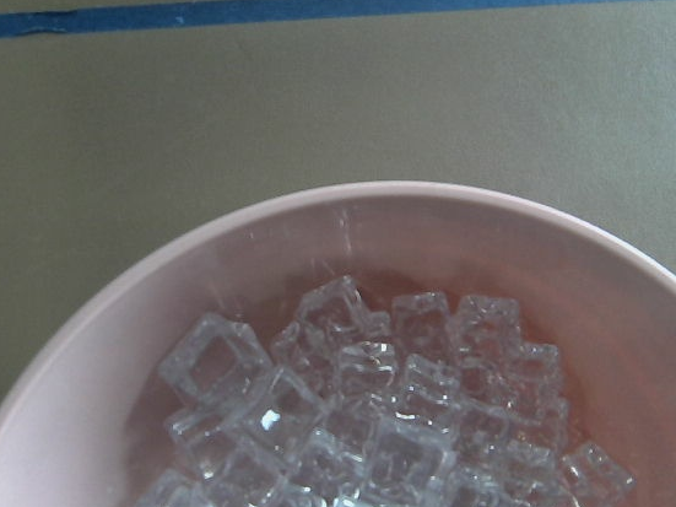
| the point at (461, 90) distance from viewpoint | 9 inches |
| depth at the point at (126, 262) | 9 inches |
| spatial distance the point at (160, 440) to the point at (518, 156) | 7 inches |
| the point at (91, 55) distance to camera | 9 inches |
| nearer to lens (the point at (160, 440) / the point at (518, 156)) | the point at (160, 440) |
